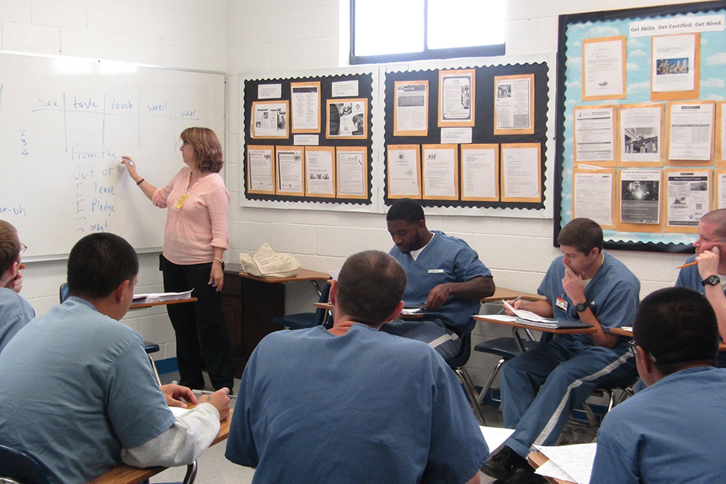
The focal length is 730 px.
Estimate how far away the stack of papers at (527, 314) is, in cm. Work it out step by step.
Edges: (502, 304), (557, 326)
Real span ≈ 25.8 cm
Span in the image = √((557 − 502)² + (326 − 304)²) = 59 px
Depth = focal length × real span ÷ span in the image = 730 × 25.8 ÷ 59 = 319.2 cm
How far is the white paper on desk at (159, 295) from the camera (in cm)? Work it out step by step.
Edges: (132, 298), (191, 294)
Real span ≈ 29.1 cm
Span in the image = √((191 − 132)² + (298 − 294)²) = 59 px
Depth = focal length × real span ÷ span in the image = 730 × 29.1 ÷ 59 = 360.1 cm
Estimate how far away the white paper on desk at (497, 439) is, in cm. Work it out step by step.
Edges: (480, 430), (514, 430)
Real span ≈ 8.3 cm
Span in the image = 514 − 480 = 34 px
Depth = focal length × real span ÷ span in the image = 730 × 8.3 ÷ 34 = 178.2 cm
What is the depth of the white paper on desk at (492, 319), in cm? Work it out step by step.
Edges: (473, 318), (516, 318)
Real span ≈ 19.3 cm
Span in the image = 516 − 473 = 43 px
Depth = focal length × real span ÷ span in the image = 730 × 19.3 ÷ 43 = 327.7 cm
